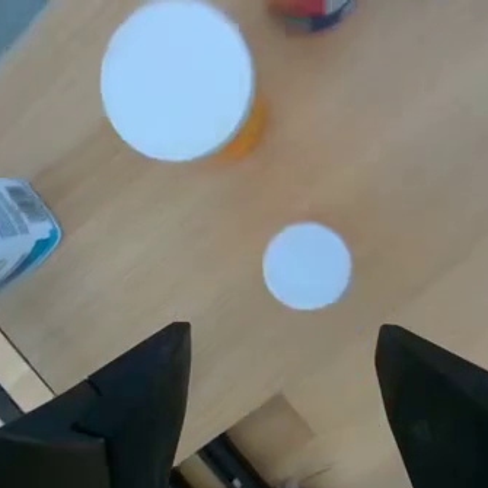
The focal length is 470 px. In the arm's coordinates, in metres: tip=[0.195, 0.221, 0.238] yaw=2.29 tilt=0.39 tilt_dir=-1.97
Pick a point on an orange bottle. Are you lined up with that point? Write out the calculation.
Orange bottle: pixel (176, 80)
Where the gripper would land: (306, 312)
Gap right in the picture ≈ -0.031 m
Gap up in the picture ≈ 0.070 m
Picture right, in the arm's axes = (cos(yaw), sin(yaw)) = (cos(2.29), sin(2.29)) = (-0.659, 0.752)
Picture up, in the arm's axes = (-sin(yaw), cos(yaw)) = (-0.752, -0.659)
Move = gap right × picture right + gap up × picture up = -0.031 × (-0.659, 0.752) + 0.070 × (-0.752, -0.659) = (-0.032, -0.069) m
Target = tip + move = (0.195, 0.221) + (-0.032, -0.069) = (0.163, 0.152) m
Distance to move = √((-0.032)² + (-0.069)²) = 0.076 m
Lined up (within 0.02 m)? 0.076 ≥ 0.02, so no
